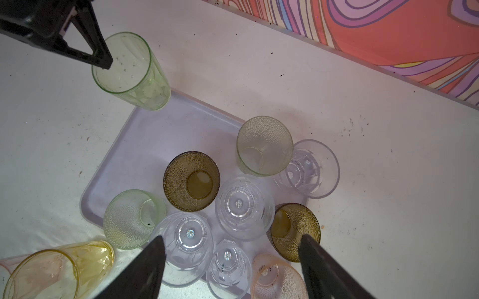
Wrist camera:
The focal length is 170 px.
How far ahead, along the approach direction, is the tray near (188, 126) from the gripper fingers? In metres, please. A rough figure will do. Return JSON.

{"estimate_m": 0.27}

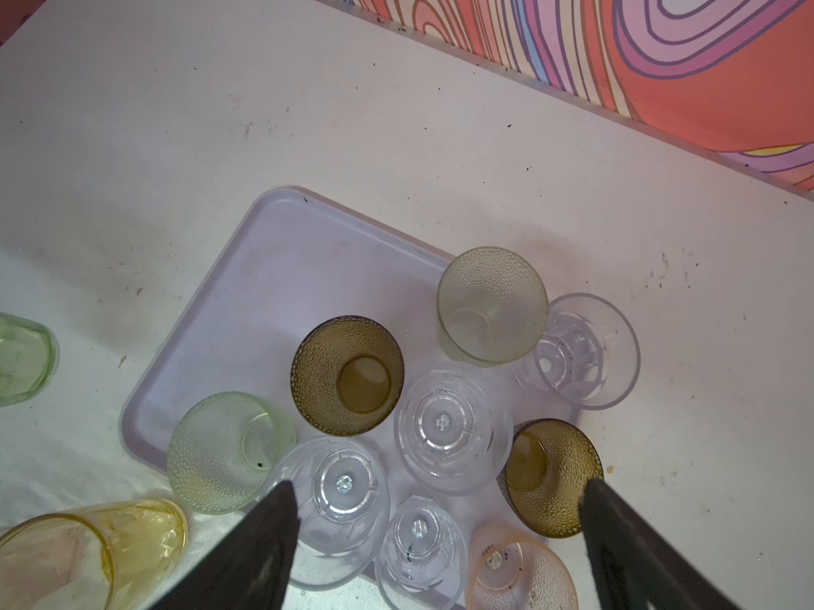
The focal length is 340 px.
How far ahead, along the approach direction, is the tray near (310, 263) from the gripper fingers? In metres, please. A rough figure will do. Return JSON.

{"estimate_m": 0.27}

